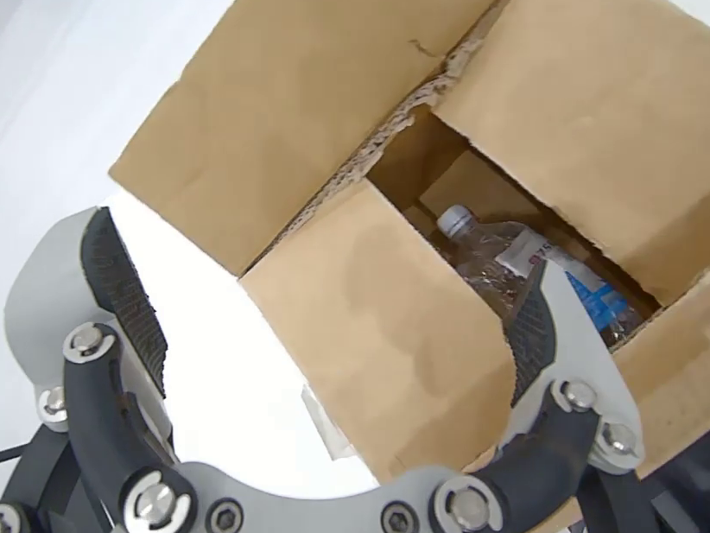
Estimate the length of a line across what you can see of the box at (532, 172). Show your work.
True size ≈ 31.6 cm
Opposite edges: (339, 426), (663, 1)
Size in the image = √((663 − 339)² + (426 − 1)²) = 534 px
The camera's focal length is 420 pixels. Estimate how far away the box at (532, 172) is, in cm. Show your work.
Distance = focal length × true size / size in the image = 420 × 31.6 / 534 = 24.9 cm
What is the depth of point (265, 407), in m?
0.470
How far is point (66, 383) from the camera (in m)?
0.073
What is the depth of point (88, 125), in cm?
169.3
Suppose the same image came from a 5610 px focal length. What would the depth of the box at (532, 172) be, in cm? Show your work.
Distance = focal length × true size / size in the image = 5610 × 31.6 / 534 = 332.0 cm
